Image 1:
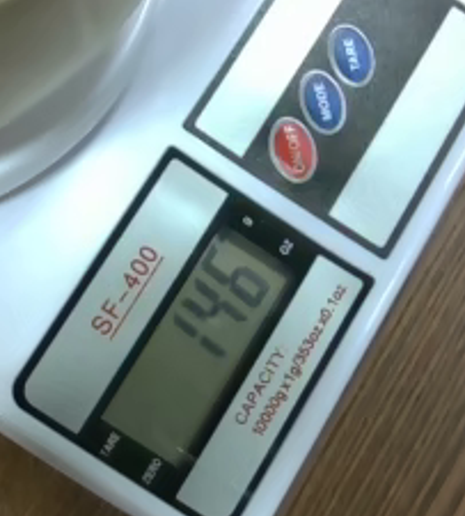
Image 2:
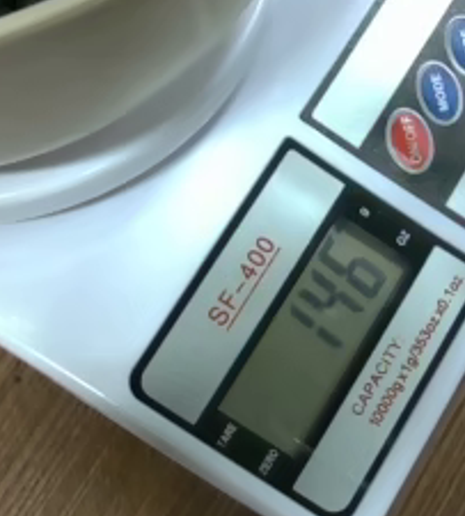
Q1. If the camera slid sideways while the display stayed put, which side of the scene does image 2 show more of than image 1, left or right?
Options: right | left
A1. left

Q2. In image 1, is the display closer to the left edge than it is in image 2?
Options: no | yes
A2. yes

